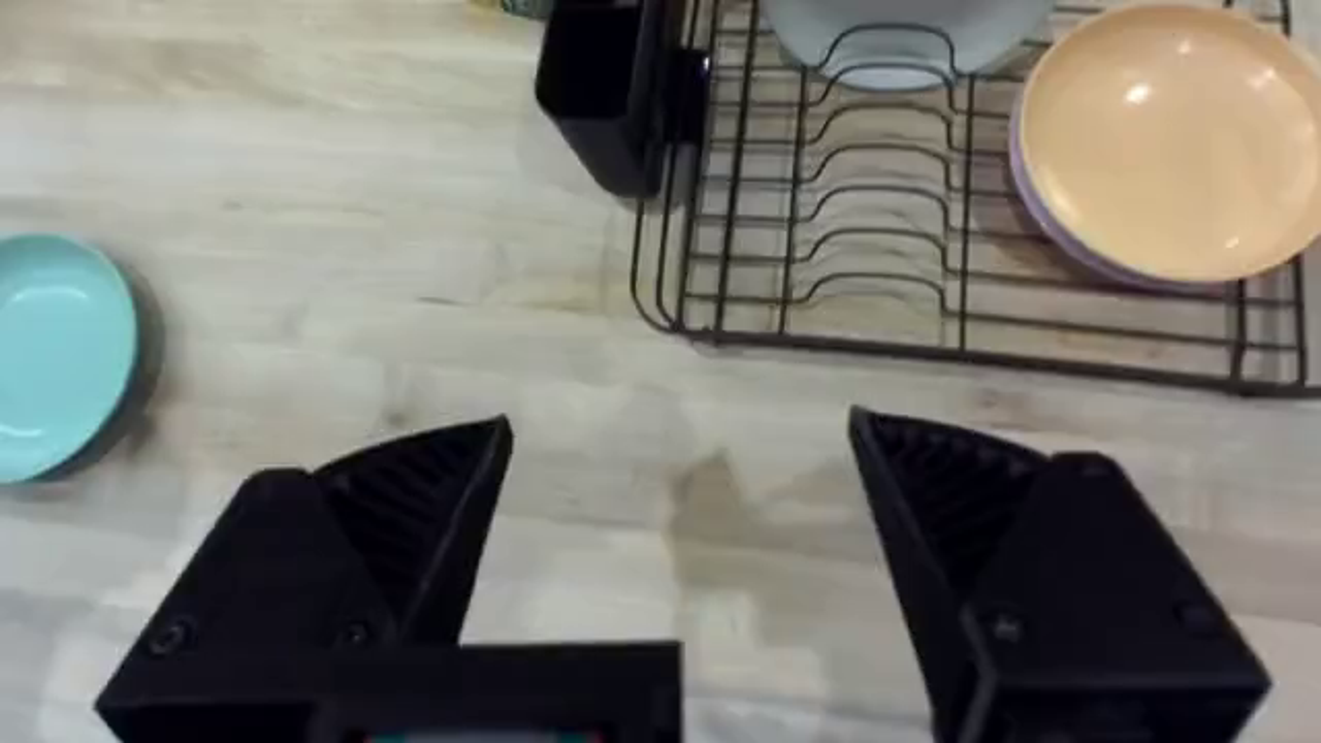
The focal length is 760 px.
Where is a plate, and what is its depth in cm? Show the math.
Pixel: (60, 356)
Edge pixels: (69, 240), (69, 457)
Apparent size = 457 - 240 = 217 px
Actual size: about 15.3 cm
Distance from the camera = focal length * actual size / apparent size = 760 * 15.3 / 217 = 53.6 cm
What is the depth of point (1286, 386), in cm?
44.3
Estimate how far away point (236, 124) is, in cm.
56.2
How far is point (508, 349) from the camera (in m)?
0.505
